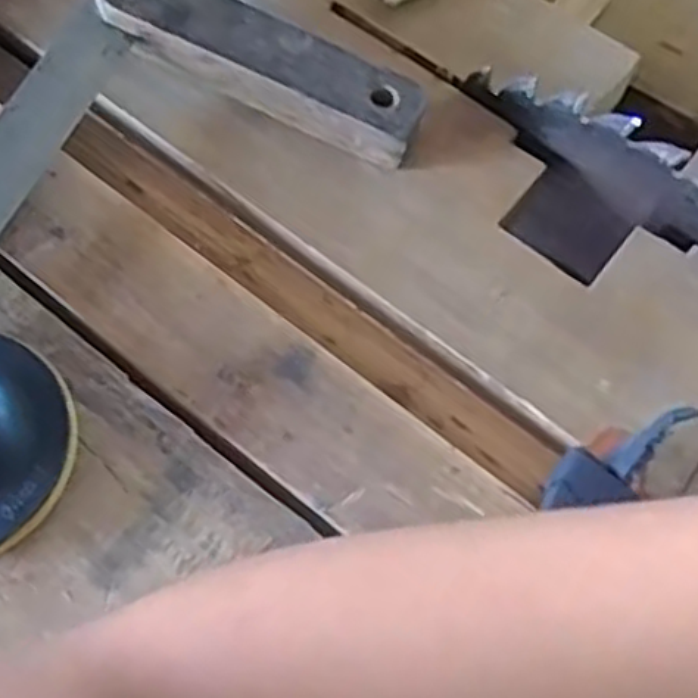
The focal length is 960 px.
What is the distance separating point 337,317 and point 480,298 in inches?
2.34

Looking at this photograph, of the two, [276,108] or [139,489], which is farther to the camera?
[276,108]

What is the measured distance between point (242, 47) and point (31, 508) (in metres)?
0.210

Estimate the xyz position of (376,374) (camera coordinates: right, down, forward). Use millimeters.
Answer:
(11, 10, 395)

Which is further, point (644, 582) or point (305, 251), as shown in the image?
point (305, 251)

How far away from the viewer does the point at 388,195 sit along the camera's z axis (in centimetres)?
41.5

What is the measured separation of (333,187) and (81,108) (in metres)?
0.113

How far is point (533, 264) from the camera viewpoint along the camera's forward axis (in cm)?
40.6

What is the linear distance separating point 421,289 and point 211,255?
9.2 cm

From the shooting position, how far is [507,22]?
1.531ft

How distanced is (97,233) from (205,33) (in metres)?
0.098

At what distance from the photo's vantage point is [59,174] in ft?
1.303

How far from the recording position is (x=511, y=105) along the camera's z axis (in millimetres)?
430

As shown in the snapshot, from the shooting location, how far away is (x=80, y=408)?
0.355 m

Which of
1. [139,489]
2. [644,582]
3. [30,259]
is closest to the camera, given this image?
[644,582]

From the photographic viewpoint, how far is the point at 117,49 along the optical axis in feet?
1.336

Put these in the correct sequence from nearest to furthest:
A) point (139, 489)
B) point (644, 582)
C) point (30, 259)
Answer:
1. point (644, 582)
2. point (139, 489)
3. point (30, 259)

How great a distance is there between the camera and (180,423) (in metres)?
0.361

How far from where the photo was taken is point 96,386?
36.2 cm

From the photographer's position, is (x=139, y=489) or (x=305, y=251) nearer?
(x=139, y=489)

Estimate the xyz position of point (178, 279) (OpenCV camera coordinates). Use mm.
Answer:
(-70, -29, 385)

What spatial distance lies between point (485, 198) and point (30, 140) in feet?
0.639

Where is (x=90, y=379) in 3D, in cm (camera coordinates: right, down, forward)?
(-10.0, 1.1, 36.3)
